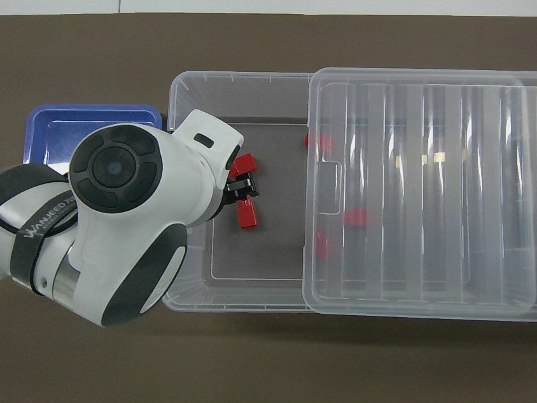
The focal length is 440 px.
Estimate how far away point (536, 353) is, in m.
0.82
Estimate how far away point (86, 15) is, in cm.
90.1
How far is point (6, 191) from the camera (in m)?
0.36
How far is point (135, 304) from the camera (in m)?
0.37
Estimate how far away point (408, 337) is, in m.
0.83
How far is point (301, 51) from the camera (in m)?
0.89
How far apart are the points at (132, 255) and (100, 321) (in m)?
0.07
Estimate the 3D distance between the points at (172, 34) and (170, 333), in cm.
59.5
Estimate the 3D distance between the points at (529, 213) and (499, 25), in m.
0.43
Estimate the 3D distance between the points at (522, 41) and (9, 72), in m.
1.05
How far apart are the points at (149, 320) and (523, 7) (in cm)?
98.4
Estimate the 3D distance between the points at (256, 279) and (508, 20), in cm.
73.1
